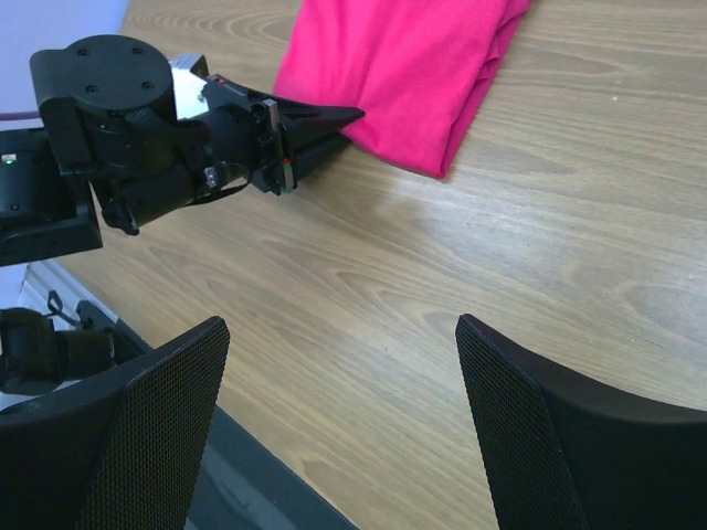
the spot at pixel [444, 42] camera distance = 0.330 m
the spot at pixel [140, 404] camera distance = 0.091 m
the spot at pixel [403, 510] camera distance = 0.339 m
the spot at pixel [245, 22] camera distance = 0.490 m
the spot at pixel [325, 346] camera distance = 0.393 m
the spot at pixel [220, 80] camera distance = 0.352 m
